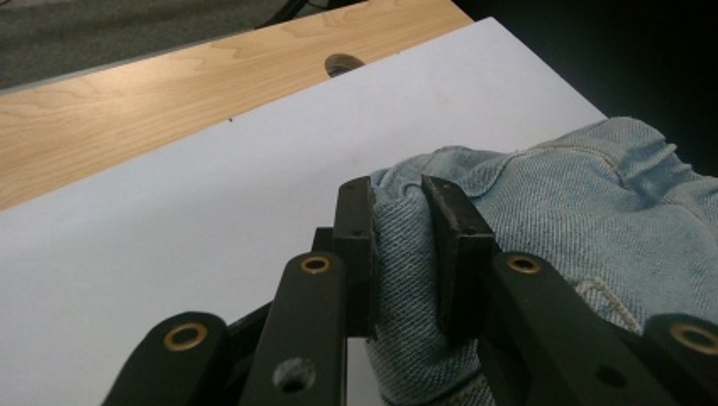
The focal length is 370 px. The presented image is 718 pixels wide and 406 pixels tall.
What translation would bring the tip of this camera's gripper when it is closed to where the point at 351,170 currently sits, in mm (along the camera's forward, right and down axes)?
(179, -16, -28)

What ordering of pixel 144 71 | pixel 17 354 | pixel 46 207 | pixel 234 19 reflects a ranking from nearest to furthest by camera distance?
pixel 17 354 < pixel 46 207 < pixel 144 71 < pixel 234 19

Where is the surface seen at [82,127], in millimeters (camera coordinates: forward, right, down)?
(263, -200, -55)

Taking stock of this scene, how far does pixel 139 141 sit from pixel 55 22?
4.094 ft

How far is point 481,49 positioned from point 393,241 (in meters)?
0.42

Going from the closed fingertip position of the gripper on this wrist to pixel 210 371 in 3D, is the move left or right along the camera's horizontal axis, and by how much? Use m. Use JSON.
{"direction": "left", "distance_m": 0.031}

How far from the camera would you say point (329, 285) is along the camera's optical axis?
0.218ft

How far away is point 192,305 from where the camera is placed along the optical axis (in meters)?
0.21

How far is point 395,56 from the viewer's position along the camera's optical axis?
383mm

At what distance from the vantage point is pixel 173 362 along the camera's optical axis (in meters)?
0.05

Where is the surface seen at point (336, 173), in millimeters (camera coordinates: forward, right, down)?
(285, -18, -23)

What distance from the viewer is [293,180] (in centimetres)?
27.0

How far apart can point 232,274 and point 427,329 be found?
0.551 ft

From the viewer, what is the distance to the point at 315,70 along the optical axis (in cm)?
36.7

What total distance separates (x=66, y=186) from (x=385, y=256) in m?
0.22

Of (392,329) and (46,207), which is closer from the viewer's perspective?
(392,329)

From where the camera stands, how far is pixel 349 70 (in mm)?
382

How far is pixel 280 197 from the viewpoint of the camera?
26.0cm

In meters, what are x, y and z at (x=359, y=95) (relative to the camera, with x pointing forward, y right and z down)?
(0.336, 0.001, -0.099)

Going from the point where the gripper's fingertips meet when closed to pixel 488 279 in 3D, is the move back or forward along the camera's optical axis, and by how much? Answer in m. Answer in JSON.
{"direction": "back", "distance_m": 0.039}

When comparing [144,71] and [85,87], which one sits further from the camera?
[144,71]

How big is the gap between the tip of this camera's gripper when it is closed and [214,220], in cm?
16.3

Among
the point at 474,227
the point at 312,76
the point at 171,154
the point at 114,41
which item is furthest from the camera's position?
the point at 114,41

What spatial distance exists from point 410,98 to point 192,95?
196 millimetres

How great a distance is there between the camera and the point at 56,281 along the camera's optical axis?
195 millimetres

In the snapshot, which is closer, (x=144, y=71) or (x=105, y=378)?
(x=105, y=378)
